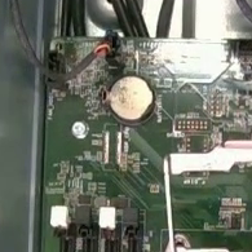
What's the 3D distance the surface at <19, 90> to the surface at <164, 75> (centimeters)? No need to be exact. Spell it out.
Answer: six centimetres
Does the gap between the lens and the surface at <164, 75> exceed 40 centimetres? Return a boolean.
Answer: false
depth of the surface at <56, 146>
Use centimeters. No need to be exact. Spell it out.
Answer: twenty-five centimetres
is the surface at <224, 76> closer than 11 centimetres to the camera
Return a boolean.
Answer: false
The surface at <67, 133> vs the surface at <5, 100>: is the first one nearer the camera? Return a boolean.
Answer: false
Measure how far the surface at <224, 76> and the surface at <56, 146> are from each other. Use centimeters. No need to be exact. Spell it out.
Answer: eight centimetres
